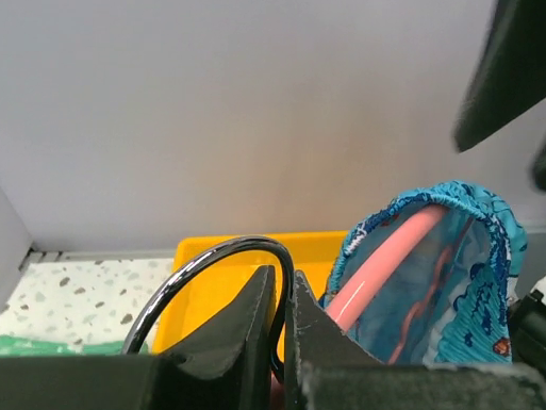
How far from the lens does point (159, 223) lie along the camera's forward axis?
0.767 m

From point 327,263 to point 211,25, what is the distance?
40.2 cm

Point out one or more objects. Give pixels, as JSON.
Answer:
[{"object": "coral-pink hanger", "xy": [382, 269]}, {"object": "turquoise shorts", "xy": [457, 258]}]

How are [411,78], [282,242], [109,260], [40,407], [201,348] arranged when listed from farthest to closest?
[109,260] → [282,242] → [411,78] → [201,348] → [40,407]

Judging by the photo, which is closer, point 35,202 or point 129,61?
point 129,61

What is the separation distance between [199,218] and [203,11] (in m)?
0.353

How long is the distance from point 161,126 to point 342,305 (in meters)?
0.549

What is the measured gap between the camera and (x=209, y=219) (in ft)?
2.481

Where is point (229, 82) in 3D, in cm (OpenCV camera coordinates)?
(-6.1, -17.2, 58.9)

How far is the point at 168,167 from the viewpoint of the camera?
687 millimetres

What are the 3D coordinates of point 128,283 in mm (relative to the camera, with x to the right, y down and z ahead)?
(-238, 130, 700)

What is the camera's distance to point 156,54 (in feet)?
1.873

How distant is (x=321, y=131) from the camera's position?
632mm

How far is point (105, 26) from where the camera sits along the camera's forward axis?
0.550 meters

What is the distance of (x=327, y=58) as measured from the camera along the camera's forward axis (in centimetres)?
56.0

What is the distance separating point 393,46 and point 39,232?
27.29 inches

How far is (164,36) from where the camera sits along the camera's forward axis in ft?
1.819

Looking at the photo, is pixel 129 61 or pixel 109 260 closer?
pixel 129 61
